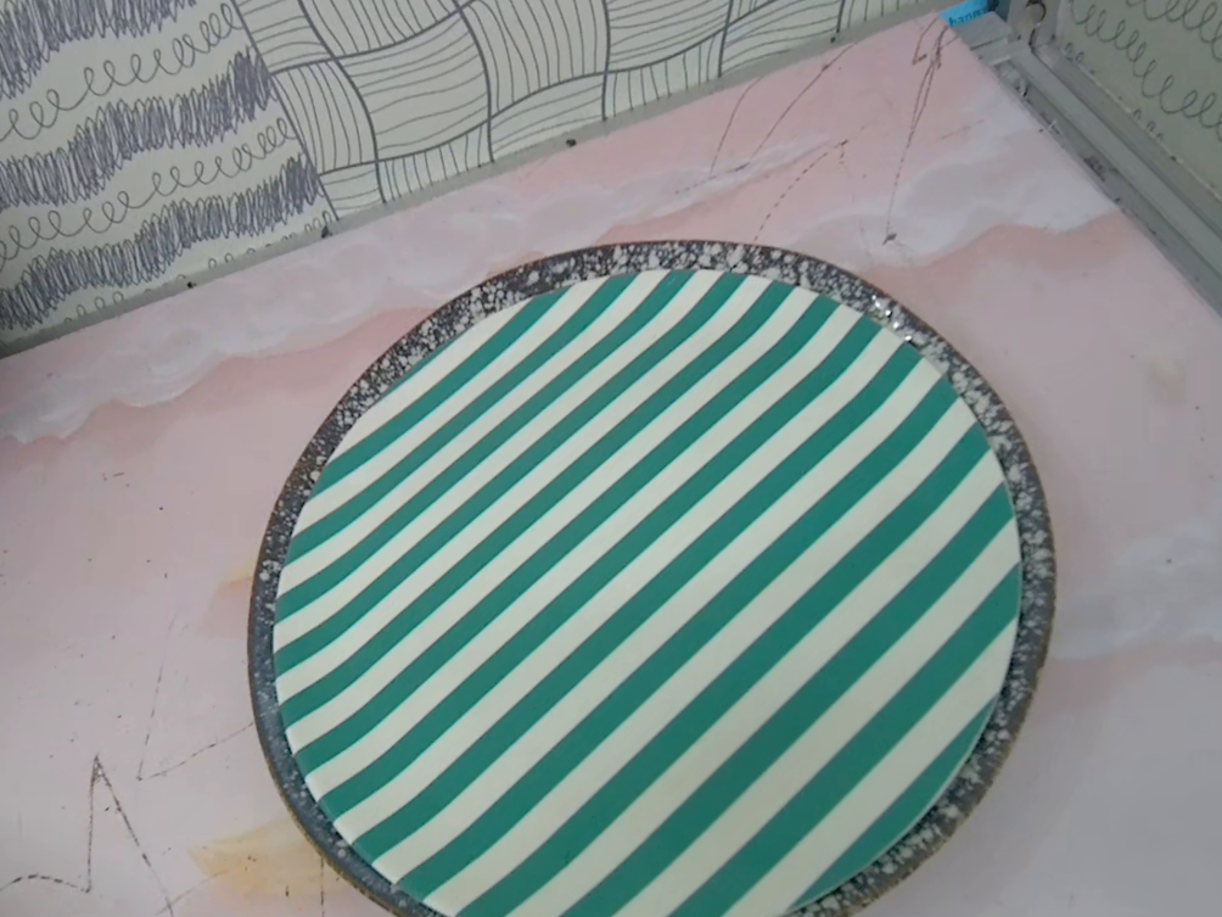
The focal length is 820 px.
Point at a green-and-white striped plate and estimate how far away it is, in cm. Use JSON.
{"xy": [635, 639], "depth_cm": 27.3}
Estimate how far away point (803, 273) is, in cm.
32.4
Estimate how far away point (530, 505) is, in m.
0.31
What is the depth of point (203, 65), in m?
0.42
